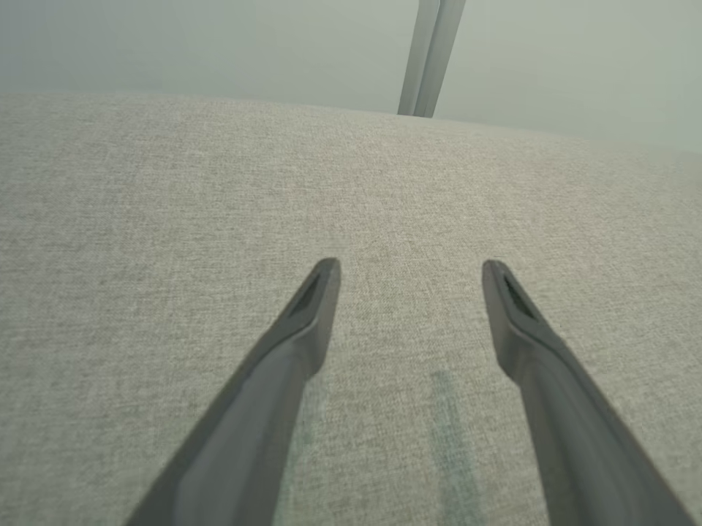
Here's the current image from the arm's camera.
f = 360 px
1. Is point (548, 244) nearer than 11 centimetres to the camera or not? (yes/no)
No.
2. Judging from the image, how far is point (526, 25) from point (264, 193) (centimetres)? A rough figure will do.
Around 61 centimetres.
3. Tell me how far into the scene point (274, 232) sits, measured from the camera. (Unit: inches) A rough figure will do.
Around 7 inches.
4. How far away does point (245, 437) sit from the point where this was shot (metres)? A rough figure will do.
Around 0.06 metres.
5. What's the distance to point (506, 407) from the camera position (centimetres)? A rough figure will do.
Around 12 centimetres.
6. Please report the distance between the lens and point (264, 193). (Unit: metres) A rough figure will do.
Around 0.19 metres.
